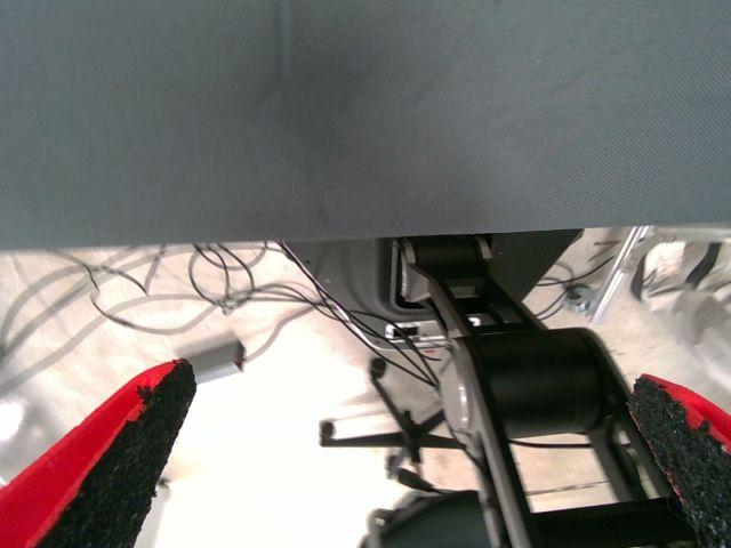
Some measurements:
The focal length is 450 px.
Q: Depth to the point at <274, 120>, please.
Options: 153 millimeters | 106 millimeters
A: 153 millimeters
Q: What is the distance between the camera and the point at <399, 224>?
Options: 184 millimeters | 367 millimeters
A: 184 millimeters
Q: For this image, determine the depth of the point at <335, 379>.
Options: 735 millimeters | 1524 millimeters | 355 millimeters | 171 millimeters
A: 1524 millimeters
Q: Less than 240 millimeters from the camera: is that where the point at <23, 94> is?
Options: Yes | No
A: Yes
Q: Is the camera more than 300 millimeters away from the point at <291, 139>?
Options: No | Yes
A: No
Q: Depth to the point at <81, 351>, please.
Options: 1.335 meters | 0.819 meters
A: 1.335 meters
